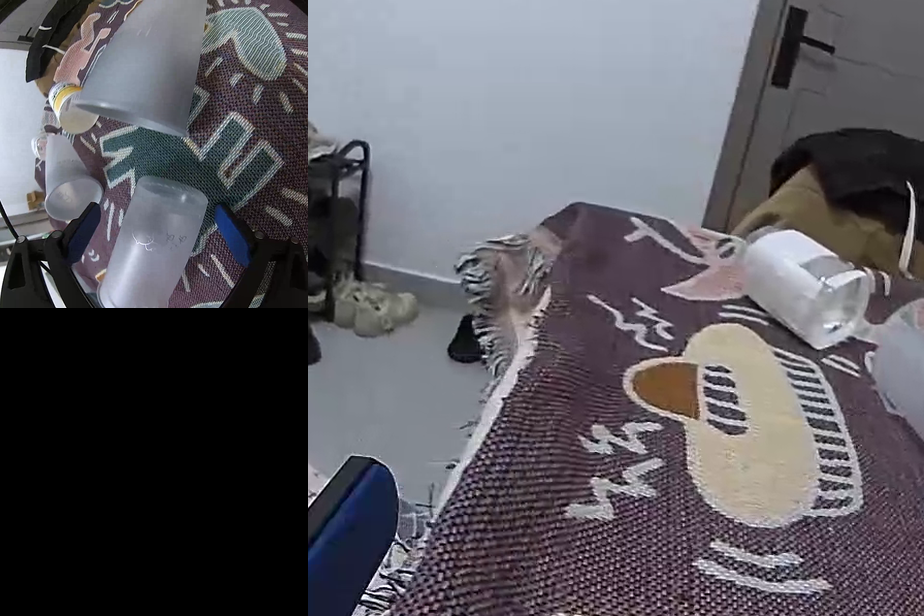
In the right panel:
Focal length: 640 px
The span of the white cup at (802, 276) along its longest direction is 11.2 centimetres.
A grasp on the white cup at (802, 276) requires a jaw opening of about 6.8 centimetres.
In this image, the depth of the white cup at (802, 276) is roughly 48.0 centimetres.
